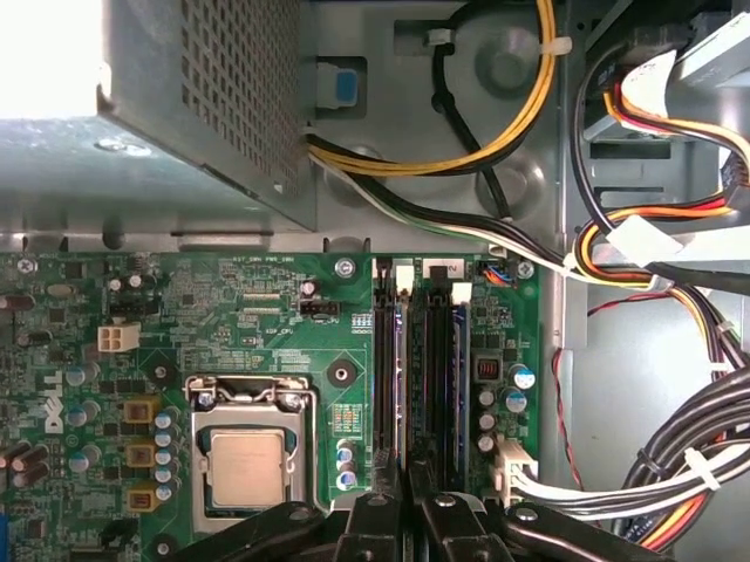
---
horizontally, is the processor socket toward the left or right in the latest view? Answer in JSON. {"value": "left"}
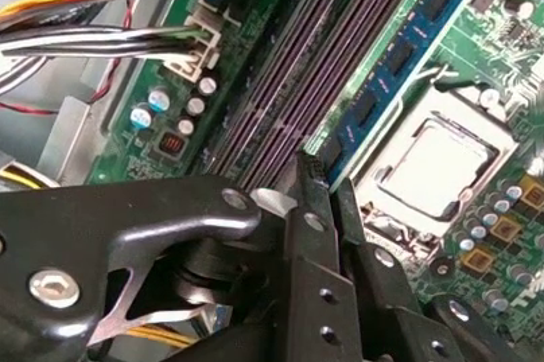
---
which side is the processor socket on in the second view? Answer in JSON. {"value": "right"}
